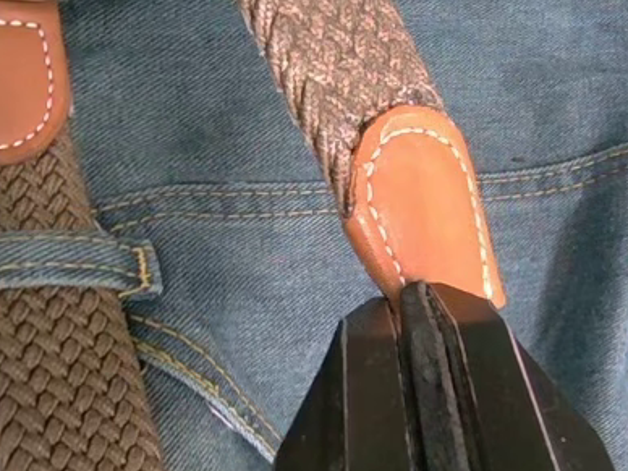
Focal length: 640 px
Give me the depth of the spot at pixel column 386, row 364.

That's 7.0 cm.

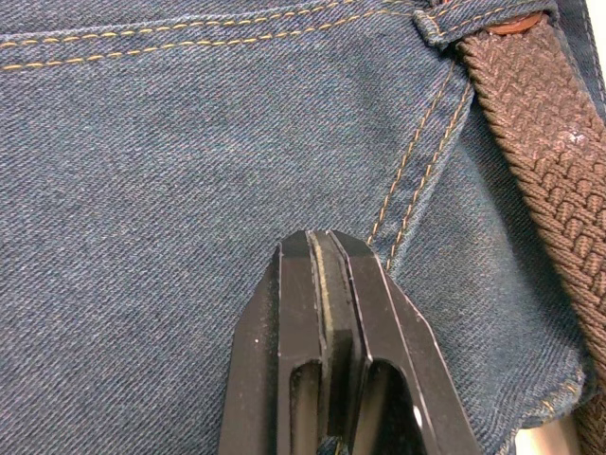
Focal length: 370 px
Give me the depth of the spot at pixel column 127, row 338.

That's 8.1 cm.

